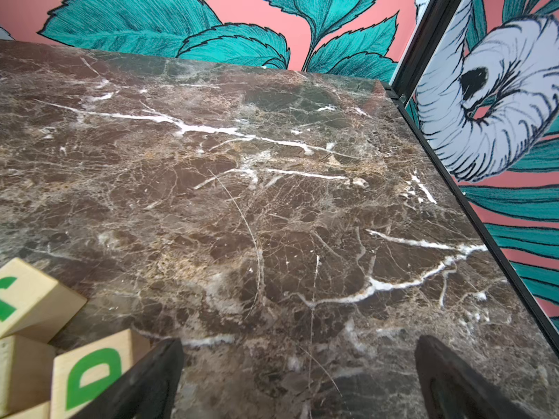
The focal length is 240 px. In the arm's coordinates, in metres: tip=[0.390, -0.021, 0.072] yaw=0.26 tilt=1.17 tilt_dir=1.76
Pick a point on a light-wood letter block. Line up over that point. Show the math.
Light-wood letter block: pixel (22, 303)
Where the gripper would land: (279, 373)
Error right in the image: about -0.129 m
Error up in the image: about 0.019 m
Image right, in the arm's axes = (cos(yaw), sin(yaw)) = (cos(0.26), sin(0.26)) = (0.966, 0.257)
Image up, in the arm's axes = (-sin(yaw), cos(yaw)) = (-0.257, 0.966)
Move = error right * image right + error up * image up = -0.129 * (0.966, 0.257) + 0.019 * (-0.257, 0.966) = (-0.129, -0.015) m
Target = tip + move = (0.390, -0.021) + (-0.129, -0.015) = (0.261, -0.036) m
Length of the move = sqrt((-0.129)^2 + (-0.015)^2) = 0.130 m
Lined up to begin with (within 0.02 m)? 0.130 >= 0.02, so no
